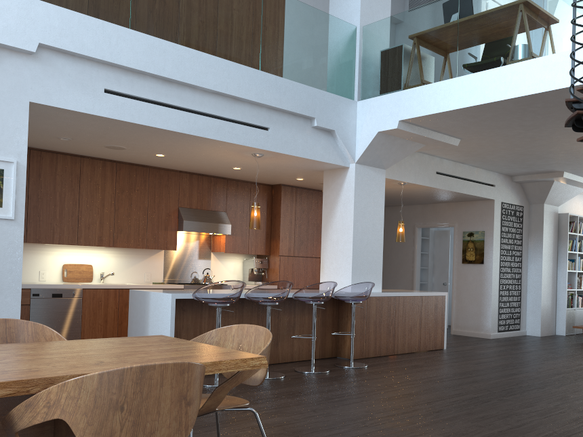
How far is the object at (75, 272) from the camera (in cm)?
797.9
